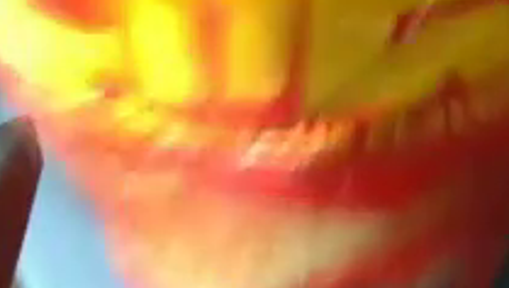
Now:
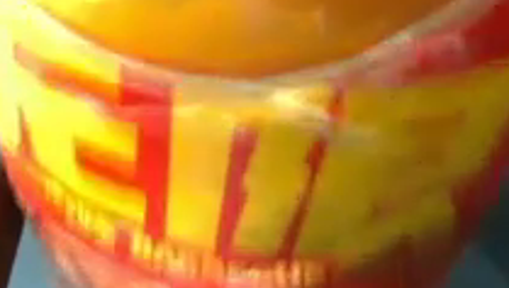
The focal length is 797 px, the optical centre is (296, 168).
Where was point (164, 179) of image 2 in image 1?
moved
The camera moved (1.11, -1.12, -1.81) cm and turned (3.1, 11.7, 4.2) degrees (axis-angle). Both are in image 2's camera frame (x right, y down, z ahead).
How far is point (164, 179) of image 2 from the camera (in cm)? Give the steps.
Match in image 1: it moved, so can't triangulate
Depth by eye: about 7.3 cm
